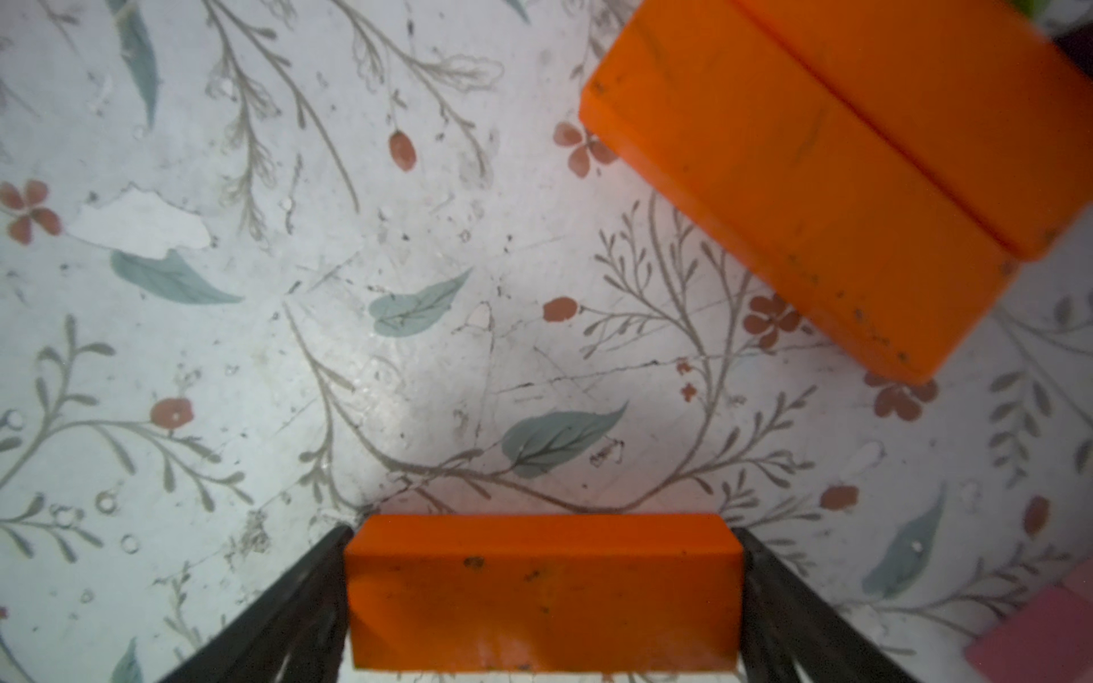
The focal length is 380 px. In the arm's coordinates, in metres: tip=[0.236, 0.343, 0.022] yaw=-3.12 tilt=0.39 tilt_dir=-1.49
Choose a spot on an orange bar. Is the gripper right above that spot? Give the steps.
Orange bar: pixel (544, 591)
Spot straight below the gripper: (544, 552)
Gap right in the image: about 0.000 m
Gap up in the image: about -0.001 m
Image right, in the arm's axes = (cos(yaw), sin(yaw)) = (cos(-3.12), sin(-3.12)) = (-1.000, -0.022)
Image up, in the arm's axes = (-sin(yaw), cos(yaw)) = (0.022, -1.000)
Move = gap right * image right + gap up * image up = 0.000 * (-1.000, -0.022) + (-0.001) * (0.022, -1.000) = (0.000, 0.001) m
Goal = tip + move = (0.236, 0.343) + (0.000, 0.001) = (0.236, 0.344) m
Length of the move = sqrt(0.000^2 + 0.001^2) = 0.001 m
Lined up (within 0.02 m)? 0.001 < 0.02, so yes
